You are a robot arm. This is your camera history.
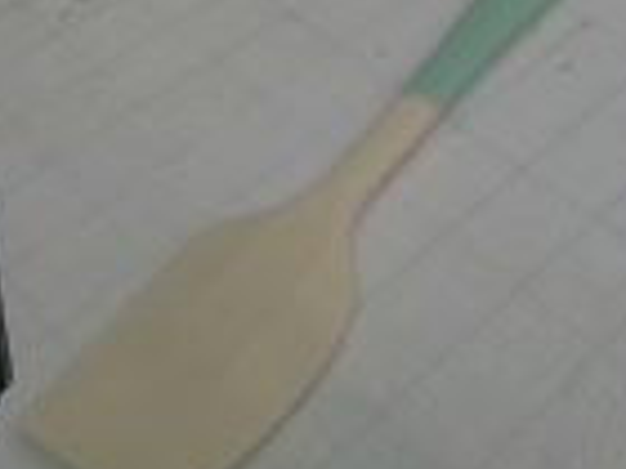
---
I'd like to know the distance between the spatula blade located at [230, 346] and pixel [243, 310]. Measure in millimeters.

Roughly 8 mm

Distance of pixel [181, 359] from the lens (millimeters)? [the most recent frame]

Roughly 186 mm

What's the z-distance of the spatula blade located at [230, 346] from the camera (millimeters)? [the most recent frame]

Roughly 187 mm

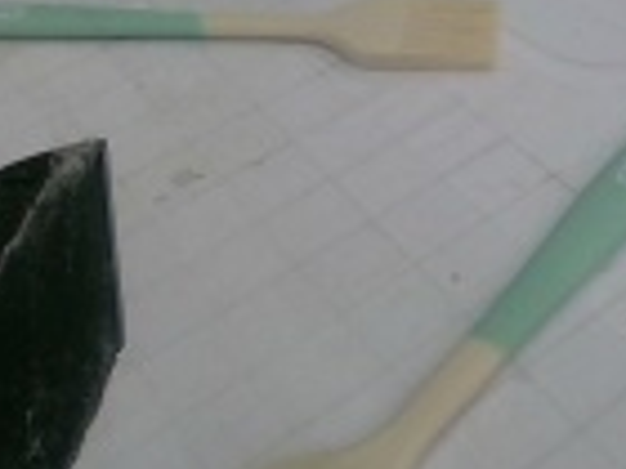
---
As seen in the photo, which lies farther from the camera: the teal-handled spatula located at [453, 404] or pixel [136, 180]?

Pixel [136, 180]

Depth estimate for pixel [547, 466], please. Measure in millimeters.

Roughly 210 mm

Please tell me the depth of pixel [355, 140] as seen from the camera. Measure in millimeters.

Roughly 280 mm

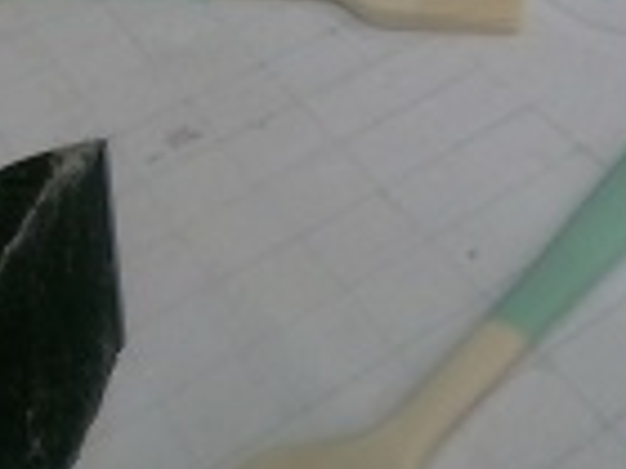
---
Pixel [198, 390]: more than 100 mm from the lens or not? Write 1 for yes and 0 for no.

1

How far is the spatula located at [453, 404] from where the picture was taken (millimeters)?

Roughly 197 mm

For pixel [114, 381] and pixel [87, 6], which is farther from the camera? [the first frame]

Pixel [87, 6]

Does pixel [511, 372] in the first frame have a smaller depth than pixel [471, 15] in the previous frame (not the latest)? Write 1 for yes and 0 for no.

1

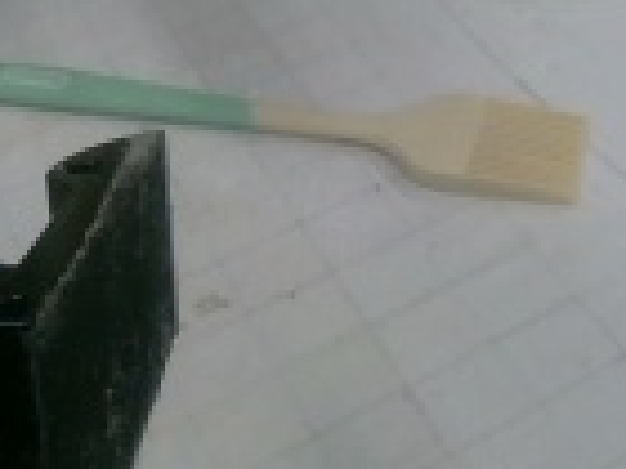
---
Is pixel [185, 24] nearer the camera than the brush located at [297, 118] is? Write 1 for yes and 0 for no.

0

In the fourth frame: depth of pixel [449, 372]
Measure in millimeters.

Roughly 229 mm

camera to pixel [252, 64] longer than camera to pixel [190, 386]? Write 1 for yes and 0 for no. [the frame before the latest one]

1

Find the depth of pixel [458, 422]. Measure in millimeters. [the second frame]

Roughly 219 mm

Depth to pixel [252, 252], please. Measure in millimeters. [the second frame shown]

Roughly 258 mm

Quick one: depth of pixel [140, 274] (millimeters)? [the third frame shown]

Roughly 229 mm

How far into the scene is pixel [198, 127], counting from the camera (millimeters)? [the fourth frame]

Roughly 293 mm

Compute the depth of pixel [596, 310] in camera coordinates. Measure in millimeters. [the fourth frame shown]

Roughly 233 mm

